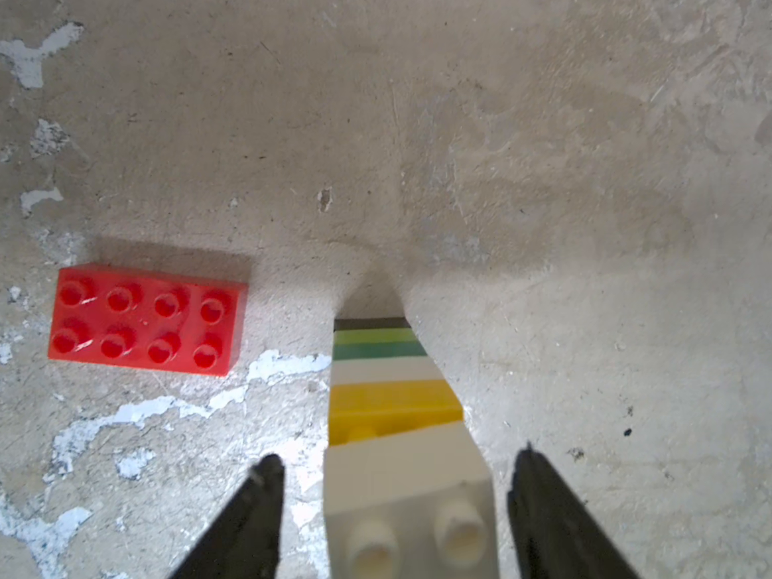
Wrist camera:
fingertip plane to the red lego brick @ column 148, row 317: 7cm
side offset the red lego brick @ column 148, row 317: left by 10cm
